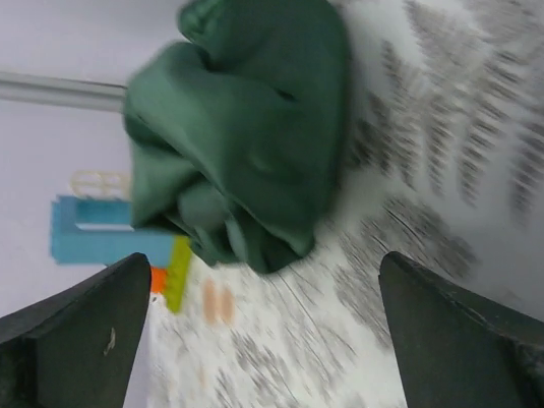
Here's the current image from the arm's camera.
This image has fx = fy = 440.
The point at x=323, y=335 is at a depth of 21 centimetres.
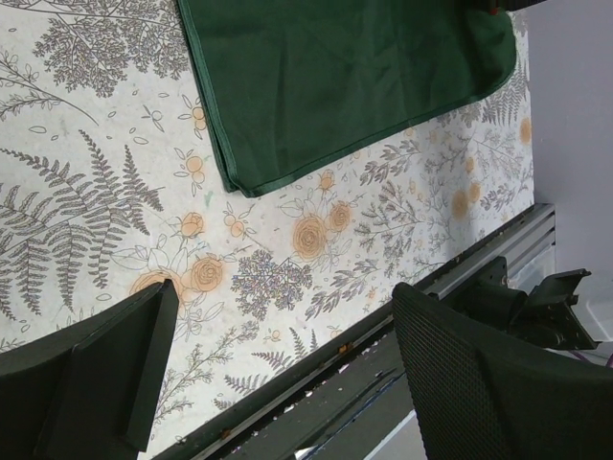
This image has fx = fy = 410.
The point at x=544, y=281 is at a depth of 51 centimetres.
